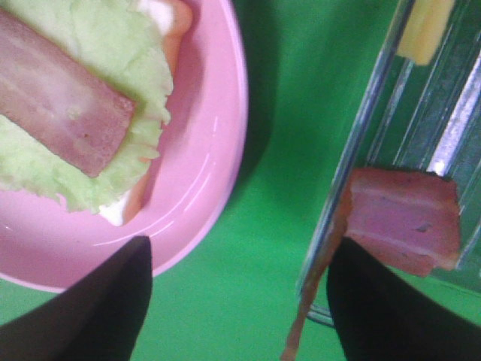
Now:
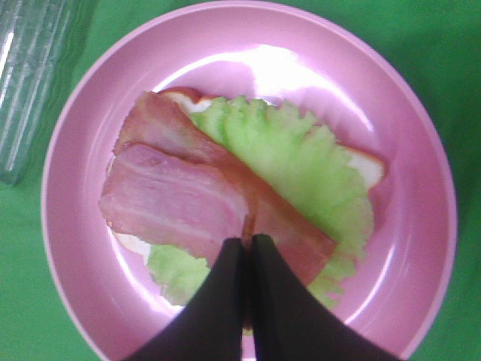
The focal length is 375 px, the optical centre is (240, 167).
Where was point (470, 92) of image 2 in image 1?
out of view
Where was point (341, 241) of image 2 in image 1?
[143, 100]
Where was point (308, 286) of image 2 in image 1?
[119, 154]
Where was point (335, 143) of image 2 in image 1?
out of view
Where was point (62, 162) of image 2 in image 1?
out of view
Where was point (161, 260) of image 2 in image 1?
out of view
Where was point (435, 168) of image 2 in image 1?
out of view
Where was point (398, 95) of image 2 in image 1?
out of view
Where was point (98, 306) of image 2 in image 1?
out of view
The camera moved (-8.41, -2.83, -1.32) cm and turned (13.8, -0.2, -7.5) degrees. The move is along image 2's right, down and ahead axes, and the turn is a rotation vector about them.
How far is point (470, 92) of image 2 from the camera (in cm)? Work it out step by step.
Same point in image 1: out of view, so can't triangulate
Depth by eye ≈ 17.8 cm
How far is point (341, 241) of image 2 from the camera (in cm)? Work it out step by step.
Same point in image 1: (143, 100)
Lens distortion: small
Corrected for the turn = (143, 100) rotated by (-13.8, 0.2, 7.5) degrees = (150, 179)
Disparity in x = 150 - 341 = -191 px
Pixels from centre = 150 - 240 = -90 px
Depth = (focal length * move right - pixels from centre * move ahead) / disparity = (375 * (-8.41) - (-90) * (-1.32)) / (-191) = (-3153.75 - 118.8) / (-191) = -3272.55 / (-191) = 17.1 cm
